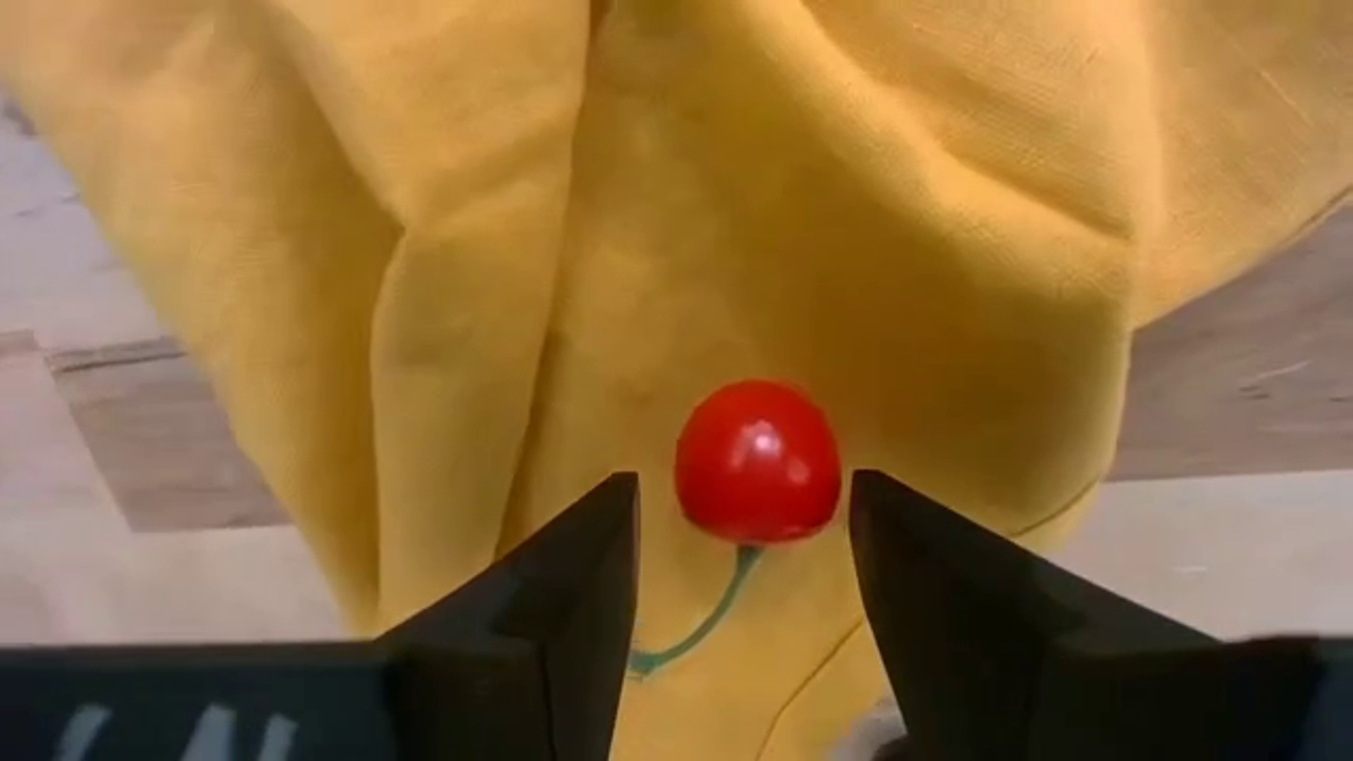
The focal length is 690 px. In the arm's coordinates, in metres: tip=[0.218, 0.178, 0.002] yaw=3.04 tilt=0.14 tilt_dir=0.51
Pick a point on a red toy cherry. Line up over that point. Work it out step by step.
Red toy cherry: at (755, 459)
Where the gripper would land: (756, 498)
Offset right in the image ~ 0.000 m
Offset up in the image ~ 0.012 m
Image right, in the arm's axes = (cos(yaw), sin(yaw)) = (cos(3.04), sin(3.04)) = (-0.995, 0.101)
Image up, in the arm's axes = (-sin(yaw), cos(yaw)) = (-0.101, -0.995)
Move = offset right * image right + offset up * image up = 0.000 * (-0.995, 0.101) + 0.012 * (-0.101, -0.995) = (-0.001, -0.012) m
Goal = tip + move = (0.218, 0.178) + (-0.001, -0.012) = (0.217, 0.166) m
Distance to move = sqrt((-0.001)**2 + (-0.012)**2) = 0.012 m
Lined up to begin with (within 0.02 m)? 0.012 < 0.02, so yes
